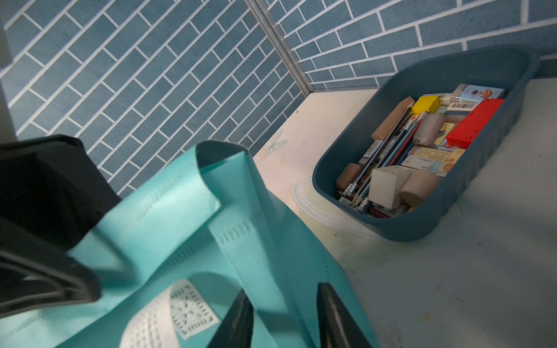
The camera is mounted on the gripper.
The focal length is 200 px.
On the wrist camera, does the arm need to shift up or down to be pointed dead at the dark blue bin near (503, 67)? Answer: up
How far off is the bag near (169, 237) from whoever took this picture (millimeters)? Spell it out. Answer: eighty-two millimetres
Which side would I find the bag near (169, 237) on relative to my fingers, left or right? Answer: left
How much lateral travel brings the tool tip in line with the dark blue bin near (503, 67) (millimeters)? Spell it out. Answer: two hundred sixty-eight millimetres right
As the gripper's camera sees it, which way, up or down, to aim at the bag near (169, 237)? Answer: up
